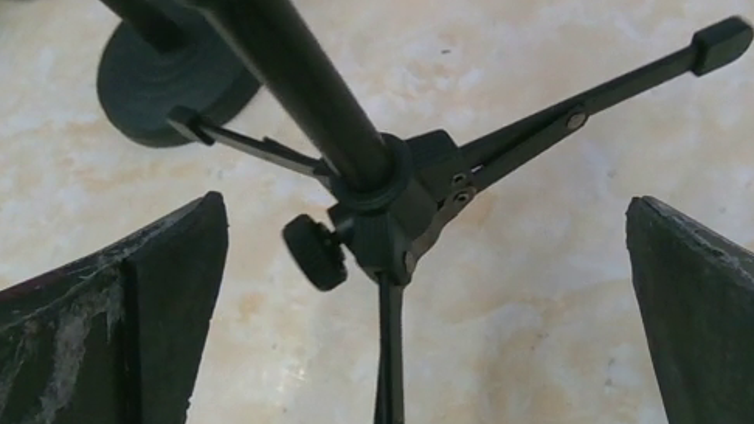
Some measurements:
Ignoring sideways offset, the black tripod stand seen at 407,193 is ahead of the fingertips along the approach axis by 1.4 cm.
